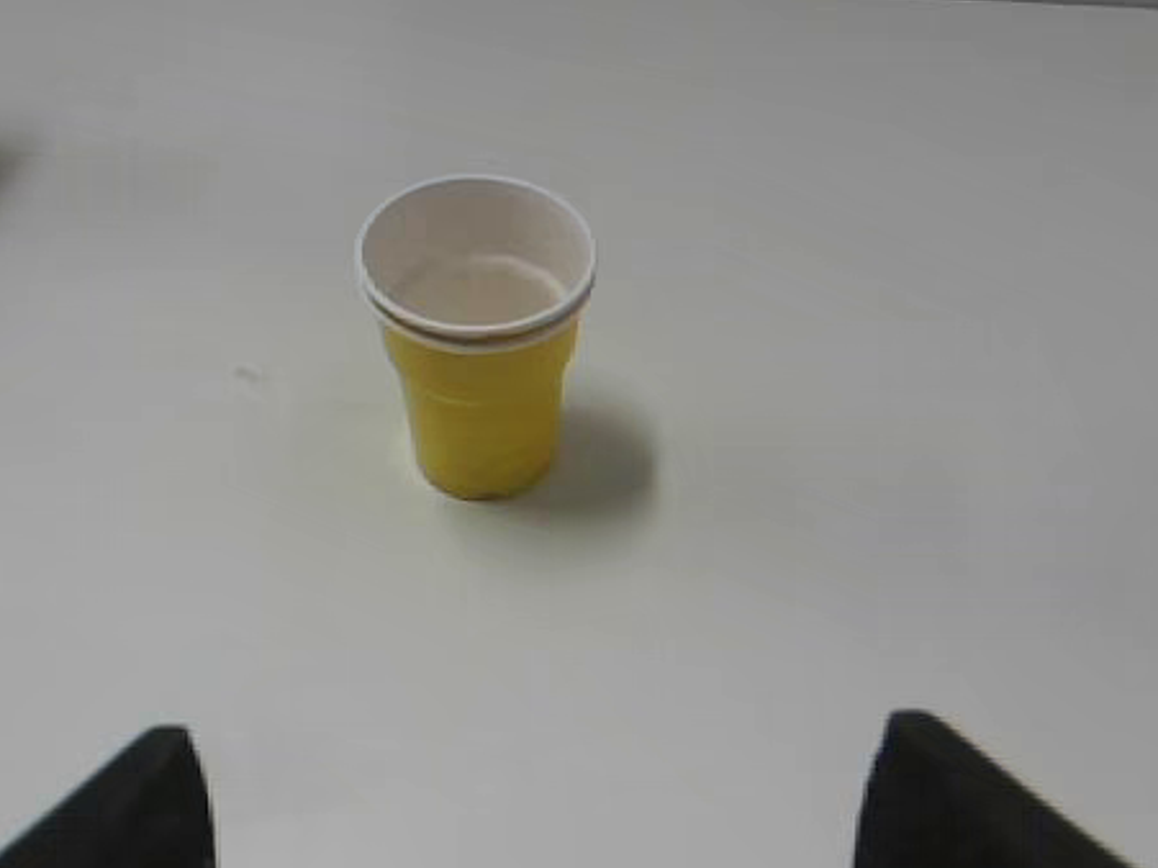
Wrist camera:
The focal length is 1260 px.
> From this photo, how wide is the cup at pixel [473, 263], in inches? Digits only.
2.1
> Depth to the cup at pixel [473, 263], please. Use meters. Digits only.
0.400
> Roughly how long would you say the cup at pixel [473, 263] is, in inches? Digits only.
3.9
